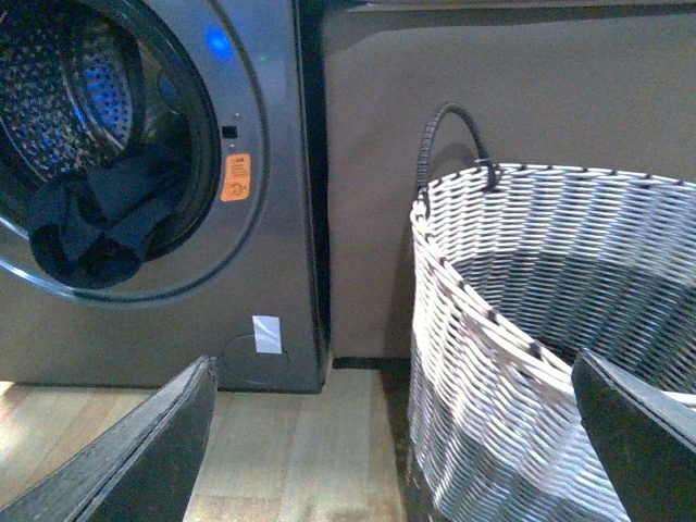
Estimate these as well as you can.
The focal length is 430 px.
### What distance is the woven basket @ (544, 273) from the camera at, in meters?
Roughly 0.607 meters

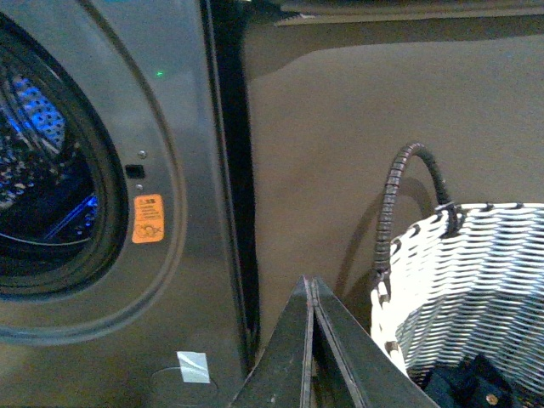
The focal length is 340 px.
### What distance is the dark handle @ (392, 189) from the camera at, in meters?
Roughly 0.216 meters

